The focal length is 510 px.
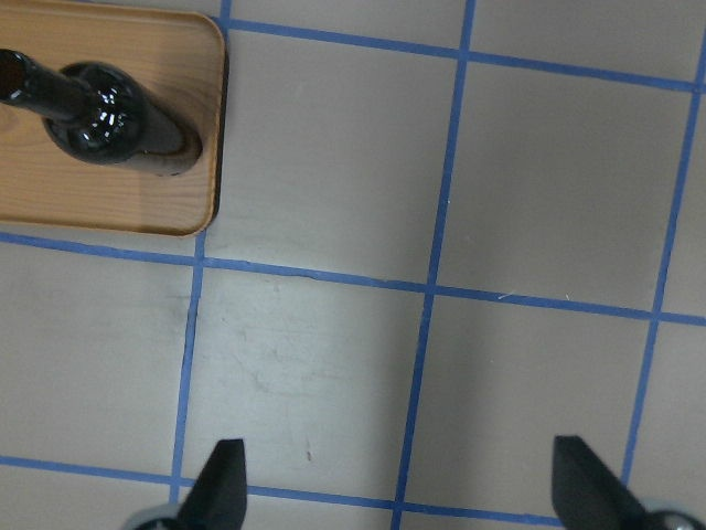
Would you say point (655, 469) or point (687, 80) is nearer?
point (687, 80)

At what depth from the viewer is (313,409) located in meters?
0.54

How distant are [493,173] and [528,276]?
4.45 inches

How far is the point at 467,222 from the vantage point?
527 millimetres

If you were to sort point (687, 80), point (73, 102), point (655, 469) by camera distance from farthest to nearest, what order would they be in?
point (655, 469) → point (687, 80) → point (73, 102)

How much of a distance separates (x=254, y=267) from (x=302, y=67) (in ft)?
0.68

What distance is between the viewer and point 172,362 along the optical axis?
535mm

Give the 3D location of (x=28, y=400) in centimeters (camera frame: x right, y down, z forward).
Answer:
(-34.8, 14.4, 53.6)

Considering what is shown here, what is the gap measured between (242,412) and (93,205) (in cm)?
26.2

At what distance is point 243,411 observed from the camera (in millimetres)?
540

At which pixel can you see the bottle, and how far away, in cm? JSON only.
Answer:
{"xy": [100, 116], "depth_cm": 33.4}

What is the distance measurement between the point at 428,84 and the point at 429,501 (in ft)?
1.44

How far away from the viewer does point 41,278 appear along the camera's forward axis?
1.723 ft

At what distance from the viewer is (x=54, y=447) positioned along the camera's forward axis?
541 millimetres

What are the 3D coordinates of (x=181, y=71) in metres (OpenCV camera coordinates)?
(-0.176, -0.192, 0.508)

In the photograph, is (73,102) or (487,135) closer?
(73,102)

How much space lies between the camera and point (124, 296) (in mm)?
528

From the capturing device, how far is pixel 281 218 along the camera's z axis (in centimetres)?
52.4
